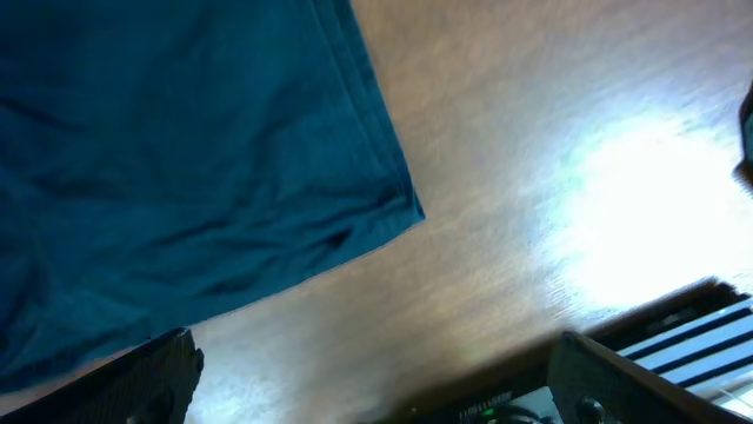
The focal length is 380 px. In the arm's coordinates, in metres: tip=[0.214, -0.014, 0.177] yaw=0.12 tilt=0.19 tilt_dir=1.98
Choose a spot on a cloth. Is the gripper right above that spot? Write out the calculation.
Cloth: pixel (205, 178)
Where the gripper would land: (388, 196)
Gap right in the image ≈ -0.133 m
Gap up in the image ≈ 0.011 m
Image right, in the arm's axes = (cos(yaw), sin(yaw)) = (cos(0.12), sin(0.12)) = (0.993, 0.120)
Image up, in the arm's axes = (-sin(yaw), cos(yaw)) = (-0.120, 0.993)
Move = gap right * image right + gap up * image up = -0.133 * (0.993, 0.120) + 0.011 * (-0.120, 0.993) = (-0.133, -0.005) m
Goal = tip + move = (0.214, -0.014) + (-0.133, -0.005) = (0.081, -0.019) m
Length of the move = sqrt((-0.133)^2 + (-0.005)^2) = 0.133 m
Lined up (within 0.02 m)? 0.133 >= 0.02, so no
